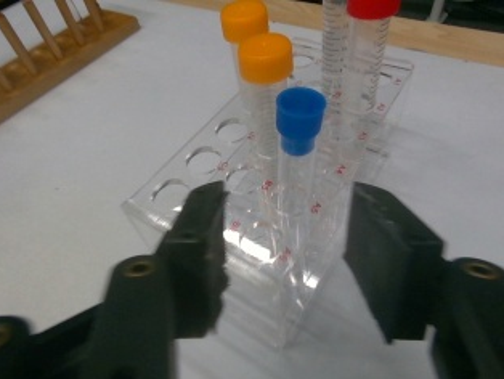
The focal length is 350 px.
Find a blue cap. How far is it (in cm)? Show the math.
Pixel: (302, 101)
Edges: (300, 87), (300, 154)
Apparent size = 154 - 87 = 67 px
Physical size: about 2.3 cm
Depth = focal length * physical size / apparent size = 350 * 2.3 / 67 = 12.0 cm
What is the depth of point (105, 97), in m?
0.34
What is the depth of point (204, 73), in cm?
34.5
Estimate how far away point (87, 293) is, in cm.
20.9
